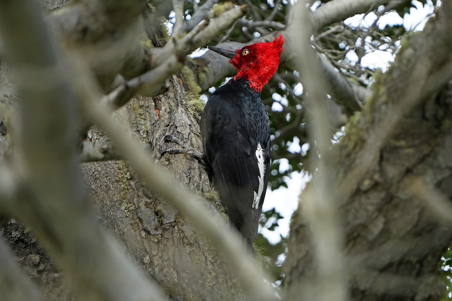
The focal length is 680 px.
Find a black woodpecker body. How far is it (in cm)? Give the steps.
Position in the image: (242, 133)
Edges: (248, 247), (249, 45)
Span in the image = sqrt((249 - 248)^2 + (247 - 45)^2) = 202 px
Physical span ≈ 36.0 cm
Distance from the camera = focal length * physical span / span in the image = 680 * 36.0 / 202 = 121.2 cm
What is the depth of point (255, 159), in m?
1.207
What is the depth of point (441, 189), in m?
0.708
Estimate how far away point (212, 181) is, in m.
1.131
